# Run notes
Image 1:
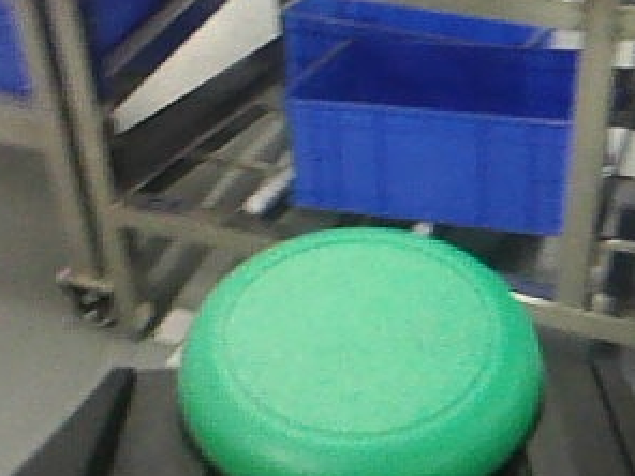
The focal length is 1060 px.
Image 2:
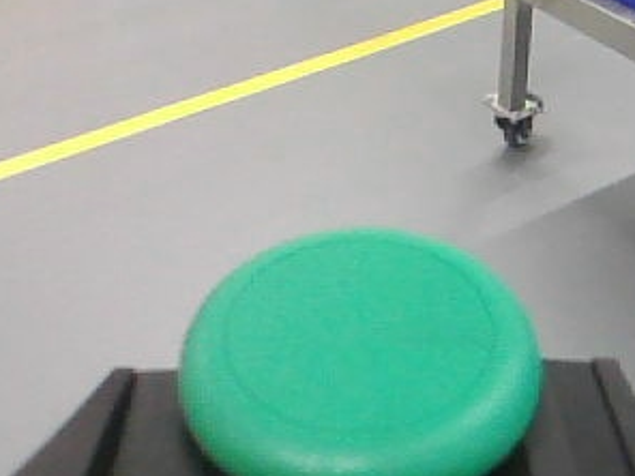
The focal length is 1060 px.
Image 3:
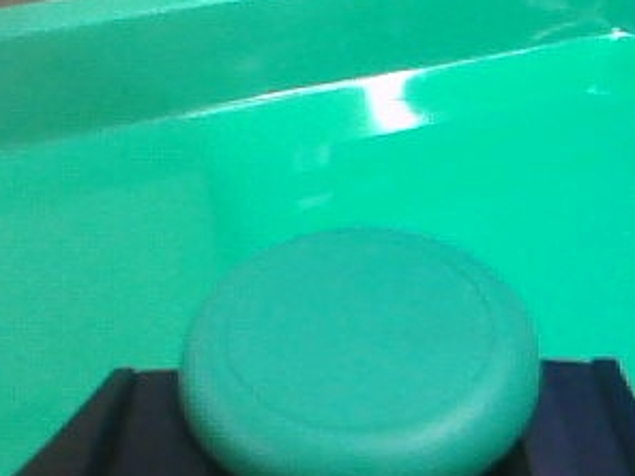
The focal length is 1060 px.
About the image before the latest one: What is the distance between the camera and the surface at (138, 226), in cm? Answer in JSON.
{"value_cm": 182.2}
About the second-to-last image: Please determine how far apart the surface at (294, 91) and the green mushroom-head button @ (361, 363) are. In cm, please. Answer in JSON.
{"value_cm": 208.4}
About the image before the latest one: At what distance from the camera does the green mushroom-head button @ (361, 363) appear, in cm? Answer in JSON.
{"value_cm": 10.3}
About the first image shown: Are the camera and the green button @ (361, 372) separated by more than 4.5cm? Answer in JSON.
{"value": true}
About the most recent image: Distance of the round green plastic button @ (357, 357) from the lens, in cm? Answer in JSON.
{"value_cm": 10.4}
